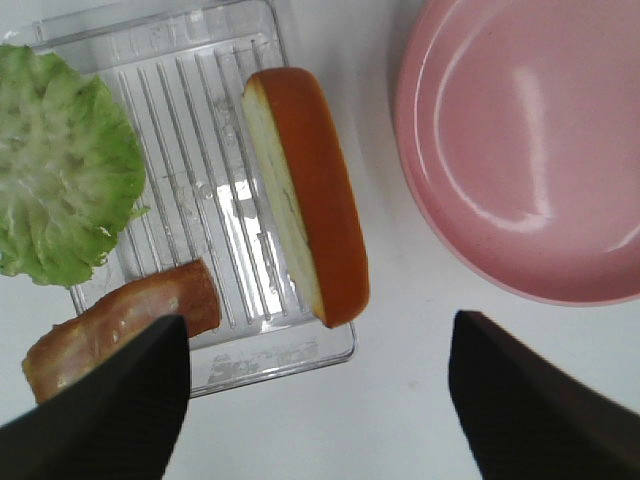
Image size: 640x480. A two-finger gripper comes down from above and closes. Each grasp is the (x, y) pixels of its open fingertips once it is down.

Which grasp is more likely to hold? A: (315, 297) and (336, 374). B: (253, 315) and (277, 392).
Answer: B

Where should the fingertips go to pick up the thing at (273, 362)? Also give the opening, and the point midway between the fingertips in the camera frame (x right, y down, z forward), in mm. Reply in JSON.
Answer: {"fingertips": [[248, 318], [273, 392]], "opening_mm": 47, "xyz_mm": [-33, 79, 284]}

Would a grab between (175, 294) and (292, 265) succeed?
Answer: No

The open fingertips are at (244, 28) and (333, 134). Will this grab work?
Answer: No

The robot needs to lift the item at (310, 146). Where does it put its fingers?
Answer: [[259, 210], [378, 180]]

